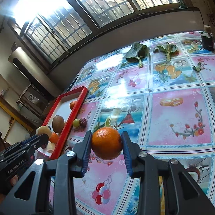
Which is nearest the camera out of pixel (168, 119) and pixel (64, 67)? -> pixel (168, 119)
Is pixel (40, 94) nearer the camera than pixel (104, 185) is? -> no
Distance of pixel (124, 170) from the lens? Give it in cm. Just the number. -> 15.7
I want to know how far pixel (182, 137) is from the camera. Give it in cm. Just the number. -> 13.7
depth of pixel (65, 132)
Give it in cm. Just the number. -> 28.7
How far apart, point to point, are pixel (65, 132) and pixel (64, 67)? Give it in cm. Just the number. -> 164.1
